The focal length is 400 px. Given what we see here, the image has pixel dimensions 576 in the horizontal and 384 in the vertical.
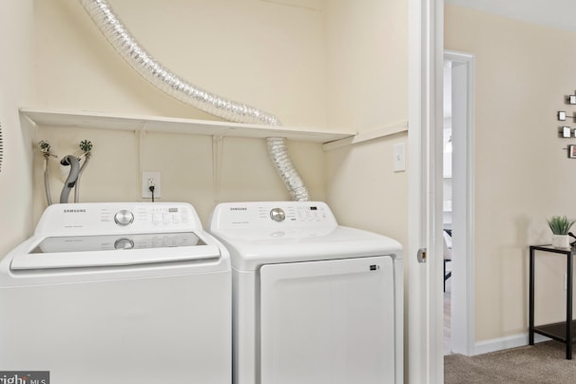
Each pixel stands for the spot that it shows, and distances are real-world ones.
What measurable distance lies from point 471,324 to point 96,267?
8.03 feet

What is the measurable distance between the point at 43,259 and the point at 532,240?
3043mm

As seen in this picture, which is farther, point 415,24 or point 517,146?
point 517,146

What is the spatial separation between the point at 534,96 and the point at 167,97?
2.59 m

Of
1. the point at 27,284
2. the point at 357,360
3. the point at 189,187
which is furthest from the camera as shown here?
the point at 189,187

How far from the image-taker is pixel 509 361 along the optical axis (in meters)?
2.58

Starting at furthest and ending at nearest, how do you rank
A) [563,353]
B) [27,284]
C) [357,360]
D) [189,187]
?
[563,353] → [189,187] → [357,360] → [27,284]

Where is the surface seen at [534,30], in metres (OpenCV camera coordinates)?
(1.81, -1.18, 2.90)

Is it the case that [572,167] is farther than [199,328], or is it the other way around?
[572,167]

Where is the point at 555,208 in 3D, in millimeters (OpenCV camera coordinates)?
(2022, 125, 2997)

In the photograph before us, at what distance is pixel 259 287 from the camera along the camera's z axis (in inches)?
52.8

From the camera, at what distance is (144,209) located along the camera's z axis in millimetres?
1753

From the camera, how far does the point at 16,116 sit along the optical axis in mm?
1473

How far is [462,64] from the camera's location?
270cm

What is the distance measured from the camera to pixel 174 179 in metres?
2.03

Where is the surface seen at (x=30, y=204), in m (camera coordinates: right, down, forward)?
(-1.12, 0.06, 1.73)

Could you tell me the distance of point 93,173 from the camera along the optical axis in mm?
1895

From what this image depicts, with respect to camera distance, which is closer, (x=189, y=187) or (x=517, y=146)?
(x=189, y=187)

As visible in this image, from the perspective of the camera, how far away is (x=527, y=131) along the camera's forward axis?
289 centimetres

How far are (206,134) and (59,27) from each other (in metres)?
0.83

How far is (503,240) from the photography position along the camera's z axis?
2.79m

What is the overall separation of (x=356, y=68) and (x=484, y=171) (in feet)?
4.37

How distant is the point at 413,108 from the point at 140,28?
4.61ft
